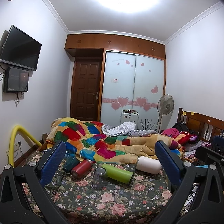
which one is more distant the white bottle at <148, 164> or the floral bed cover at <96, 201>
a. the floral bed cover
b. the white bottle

b

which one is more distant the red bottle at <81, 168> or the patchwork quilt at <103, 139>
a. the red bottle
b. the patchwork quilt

b

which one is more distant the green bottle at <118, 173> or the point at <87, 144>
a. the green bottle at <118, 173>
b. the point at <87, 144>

b

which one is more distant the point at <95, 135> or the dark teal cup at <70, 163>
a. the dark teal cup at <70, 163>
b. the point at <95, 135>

b

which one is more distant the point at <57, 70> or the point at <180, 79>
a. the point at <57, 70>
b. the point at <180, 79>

a

